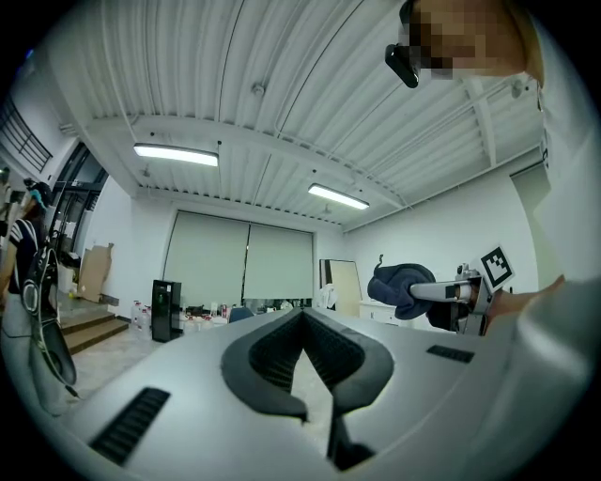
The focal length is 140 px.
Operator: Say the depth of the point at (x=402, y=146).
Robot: Estimated at 146.4 centimetres.
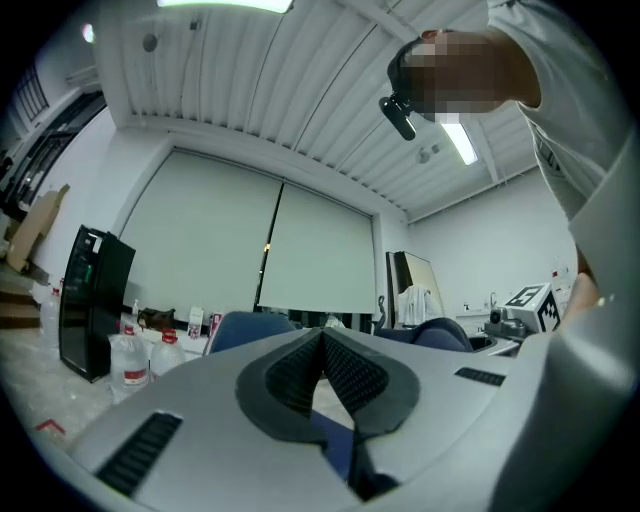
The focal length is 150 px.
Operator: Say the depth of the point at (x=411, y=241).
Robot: Estimated at 306.6 centimetres.
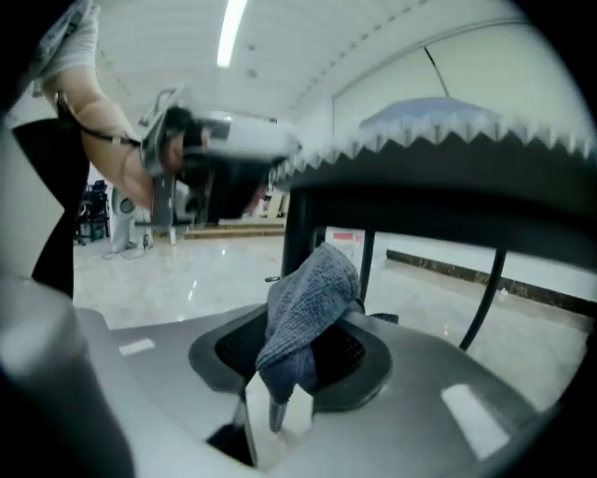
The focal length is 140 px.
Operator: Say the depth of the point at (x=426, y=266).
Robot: Estimated at 96.7 centimetres.
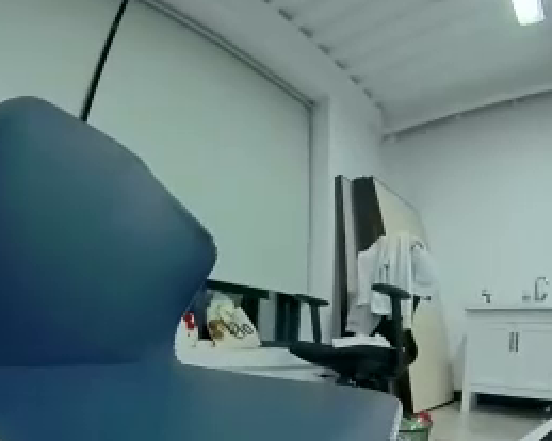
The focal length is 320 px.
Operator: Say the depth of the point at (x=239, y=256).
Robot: Estimated at 213.1 centimetres.
